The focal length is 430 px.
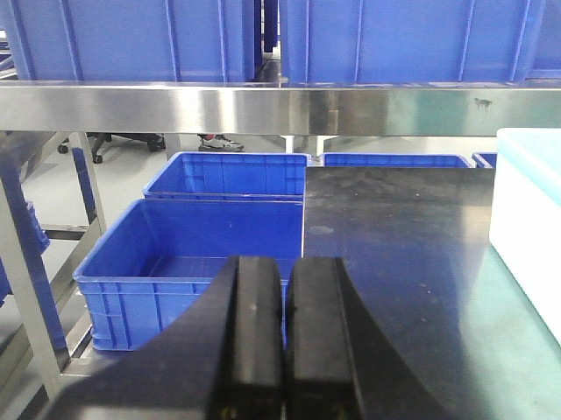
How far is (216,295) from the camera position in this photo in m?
0.095

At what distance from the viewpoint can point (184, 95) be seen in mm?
532

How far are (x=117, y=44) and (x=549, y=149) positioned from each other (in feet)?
1.639

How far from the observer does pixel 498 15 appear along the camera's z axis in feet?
1.790

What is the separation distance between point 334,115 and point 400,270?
230mm

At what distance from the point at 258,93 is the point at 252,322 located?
0.462 m

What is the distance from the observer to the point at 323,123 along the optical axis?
0.538 meters

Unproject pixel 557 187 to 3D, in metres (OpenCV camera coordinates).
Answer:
(0.189, -0.002, 0.288)

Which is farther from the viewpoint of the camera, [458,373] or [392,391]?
[458,373]

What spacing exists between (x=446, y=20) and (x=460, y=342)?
415mm

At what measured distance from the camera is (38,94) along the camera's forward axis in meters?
0.534

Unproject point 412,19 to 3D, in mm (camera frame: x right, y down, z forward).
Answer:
(179, -217, 551)

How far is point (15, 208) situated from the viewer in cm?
67.2

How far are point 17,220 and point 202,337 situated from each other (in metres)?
0.717

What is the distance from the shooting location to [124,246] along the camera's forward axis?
90.0 cm

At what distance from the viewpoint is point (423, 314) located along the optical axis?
1.069 feet

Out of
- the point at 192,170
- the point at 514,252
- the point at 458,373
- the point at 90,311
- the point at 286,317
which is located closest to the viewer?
the point at 286,317

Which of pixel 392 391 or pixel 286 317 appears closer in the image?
pixel 392 391

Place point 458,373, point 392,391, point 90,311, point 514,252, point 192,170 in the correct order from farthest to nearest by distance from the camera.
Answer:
point 192,170 → point 90,311 → point 514,252 → point 458,373 → point 392,391

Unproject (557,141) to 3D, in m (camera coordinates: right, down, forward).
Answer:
(0.245, -0.042, 0.371)

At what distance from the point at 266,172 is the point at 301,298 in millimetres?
1115

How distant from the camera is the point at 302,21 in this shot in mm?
559

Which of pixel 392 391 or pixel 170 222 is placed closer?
pixel 392 391
